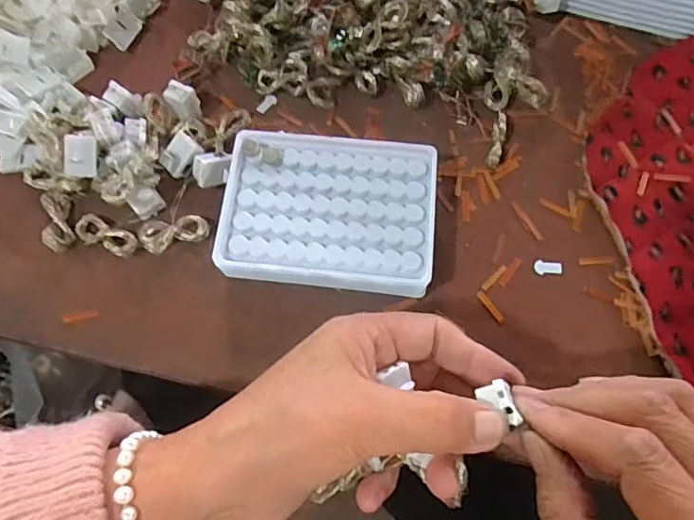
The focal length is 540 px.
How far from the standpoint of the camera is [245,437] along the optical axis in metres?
0.212

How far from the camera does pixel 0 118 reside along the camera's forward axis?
1.257ft

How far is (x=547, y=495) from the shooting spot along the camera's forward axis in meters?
0.213

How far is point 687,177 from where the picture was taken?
1.232 feet

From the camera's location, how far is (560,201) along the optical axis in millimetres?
380

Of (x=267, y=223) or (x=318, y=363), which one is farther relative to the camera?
(x=267, y=223)

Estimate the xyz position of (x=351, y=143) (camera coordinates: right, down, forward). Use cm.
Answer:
(0.3, -7.6, 35.8)

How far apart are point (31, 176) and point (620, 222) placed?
40.3cm

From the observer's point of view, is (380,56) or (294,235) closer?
(294,235)

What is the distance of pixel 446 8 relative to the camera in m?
0.400

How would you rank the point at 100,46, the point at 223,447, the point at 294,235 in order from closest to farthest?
the point at 223,447 → the point at 294,235 → the point at 100,46

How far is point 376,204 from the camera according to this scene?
0.343m

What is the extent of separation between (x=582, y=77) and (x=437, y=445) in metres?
0.329

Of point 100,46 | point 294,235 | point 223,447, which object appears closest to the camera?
point 223,447

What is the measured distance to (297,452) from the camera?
0.693 ft

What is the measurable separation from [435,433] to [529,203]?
0.219 m

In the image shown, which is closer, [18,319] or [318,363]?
[318,363]

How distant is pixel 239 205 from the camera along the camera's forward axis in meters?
0.342

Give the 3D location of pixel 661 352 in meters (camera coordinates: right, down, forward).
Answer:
(0.190, 0.056, 0.336)

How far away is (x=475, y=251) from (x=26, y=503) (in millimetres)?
280

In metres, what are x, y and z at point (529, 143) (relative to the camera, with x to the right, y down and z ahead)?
(0.131, -0.084, 0.396)

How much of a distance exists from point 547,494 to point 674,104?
0.322m

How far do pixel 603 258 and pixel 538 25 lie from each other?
19.8 cm
